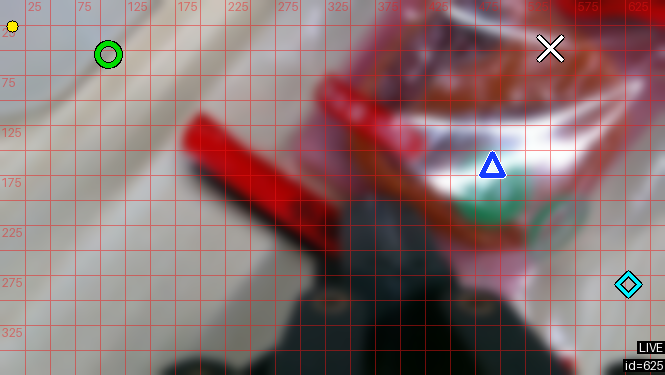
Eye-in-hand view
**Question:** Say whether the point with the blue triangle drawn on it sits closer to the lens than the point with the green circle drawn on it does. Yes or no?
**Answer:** Yes.

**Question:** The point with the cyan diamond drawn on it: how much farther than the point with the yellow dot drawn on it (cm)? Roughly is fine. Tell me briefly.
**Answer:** Around 3 cm, I think.

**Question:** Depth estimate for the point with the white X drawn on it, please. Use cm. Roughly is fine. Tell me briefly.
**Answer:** Close to 10 cm.

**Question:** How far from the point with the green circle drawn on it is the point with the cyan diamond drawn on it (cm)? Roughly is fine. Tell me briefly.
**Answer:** Looks like 17 cm.

